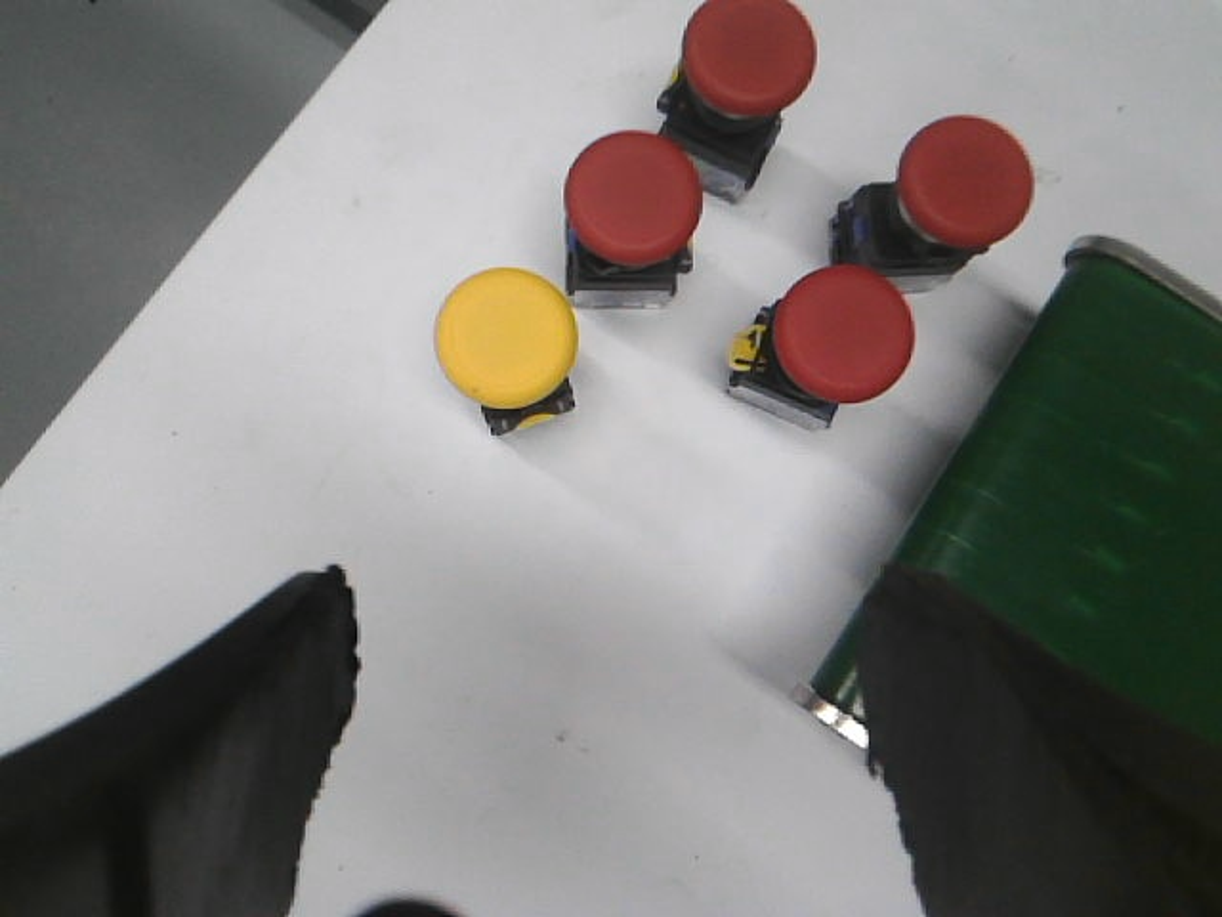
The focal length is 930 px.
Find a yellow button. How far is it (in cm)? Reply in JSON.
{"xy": [506, 325], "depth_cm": 24.8}
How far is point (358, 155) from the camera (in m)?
0.330
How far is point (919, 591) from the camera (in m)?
0.108
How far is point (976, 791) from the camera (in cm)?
8.9
